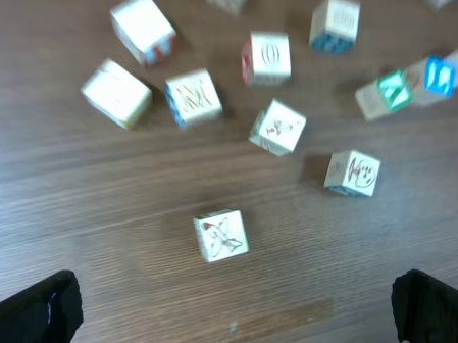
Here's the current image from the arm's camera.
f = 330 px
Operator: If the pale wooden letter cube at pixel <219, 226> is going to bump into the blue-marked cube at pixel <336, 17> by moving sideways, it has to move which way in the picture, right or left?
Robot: right
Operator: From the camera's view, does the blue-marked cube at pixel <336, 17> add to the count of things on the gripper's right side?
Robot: yes
